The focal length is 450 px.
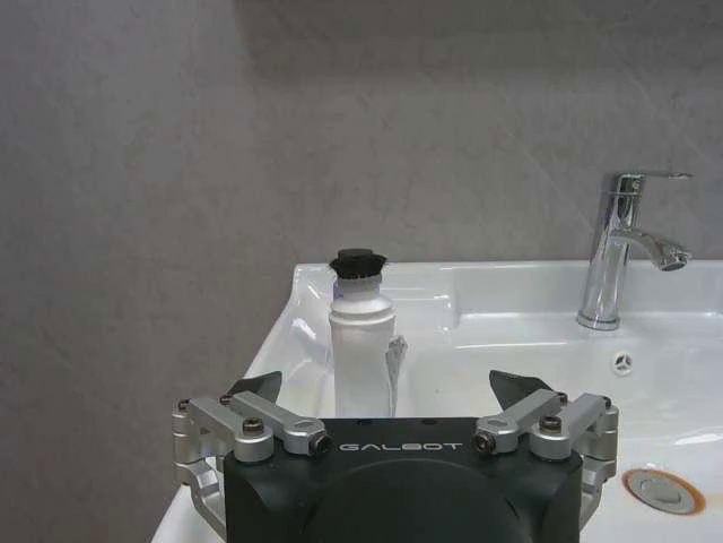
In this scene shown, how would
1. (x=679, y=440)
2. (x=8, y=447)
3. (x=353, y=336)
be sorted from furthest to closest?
(x=8, y=447)
(x=679, y=440)
(x=353, y=336)

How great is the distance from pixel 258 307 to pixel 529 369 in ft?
1.202

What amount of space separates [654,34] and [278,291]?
582 millimetres

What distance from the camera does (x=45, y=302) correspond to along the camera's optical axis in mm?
630

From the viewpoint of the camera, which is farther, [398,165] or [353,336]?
[398,165]

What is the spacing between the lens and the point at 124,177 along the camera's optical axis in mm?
586

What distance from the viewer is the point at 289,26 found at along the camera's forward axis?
541mm

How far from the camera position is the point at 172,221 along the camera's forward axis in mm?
600

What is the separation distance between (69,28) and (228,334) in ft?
1.420

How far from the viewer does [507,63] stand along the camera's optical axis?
553 millimetres

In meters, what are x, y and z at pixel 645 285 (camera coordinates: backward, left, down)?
(-0.599, -0.381, 0.012)

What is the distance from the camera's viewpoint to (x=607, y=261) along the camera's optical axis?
531mm

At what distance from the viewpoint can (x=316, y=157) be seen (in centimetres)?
58.0

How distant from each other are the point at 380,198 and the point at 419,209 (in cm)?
5.5

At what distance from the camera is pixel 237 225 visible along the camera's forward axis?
0.602m

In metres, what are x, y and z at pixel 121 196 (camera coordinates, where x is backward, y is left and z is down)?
(-0.591, 0.324, -0.108)

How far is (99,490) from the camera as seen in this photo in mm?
714

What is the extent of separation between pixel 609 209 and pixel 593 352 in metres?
0.166

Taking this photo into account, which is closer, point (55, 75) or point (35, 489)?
point (55, 75)

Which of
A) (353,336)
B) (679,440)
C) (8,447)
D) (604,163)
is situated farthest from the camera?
(8,447)

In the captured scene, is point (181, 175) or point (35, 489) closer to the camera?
point (181, 175)

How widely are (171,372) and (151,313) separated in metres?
0.094

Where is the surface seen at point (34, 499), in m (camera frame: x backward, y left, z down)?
(-0.718, 0.535, 0.361)
